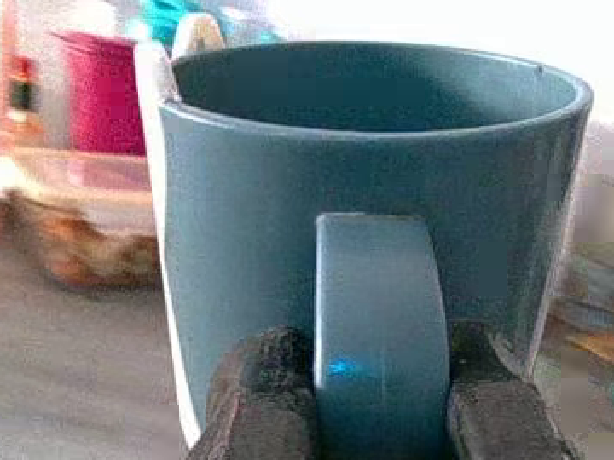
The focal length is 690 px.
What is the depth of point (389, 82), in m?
0.165
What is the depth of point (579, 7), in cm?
59.4
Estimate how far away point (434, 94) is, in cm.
16.5
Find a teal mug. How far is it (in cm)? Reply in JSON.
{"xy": [359, 195], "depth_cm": 9.2}
